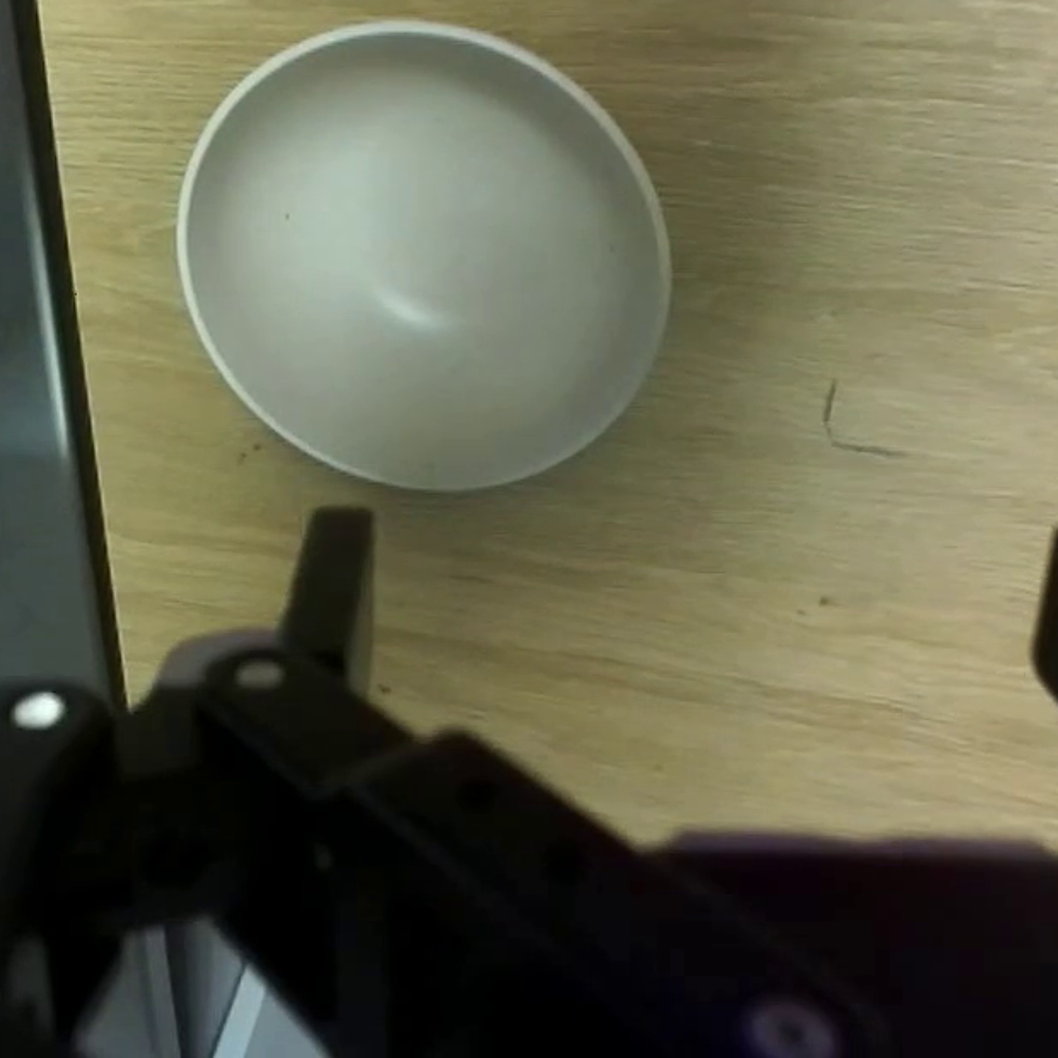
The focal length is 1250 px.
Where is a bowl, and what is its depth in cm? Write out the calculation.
Location: (425, 255)
Opposite edges: (424, 23), (424, 490)
Span in the image = 490 - 23 = 467 px
Real span ~ 14.2 cm
Depth = focal length * real span / span in the image = 1250 * 14.2 / 467 = 38.0 cm
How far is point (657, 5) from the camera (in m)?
0.375
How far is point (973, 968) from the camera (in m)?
0.084
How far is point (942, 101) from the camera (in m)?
0.375
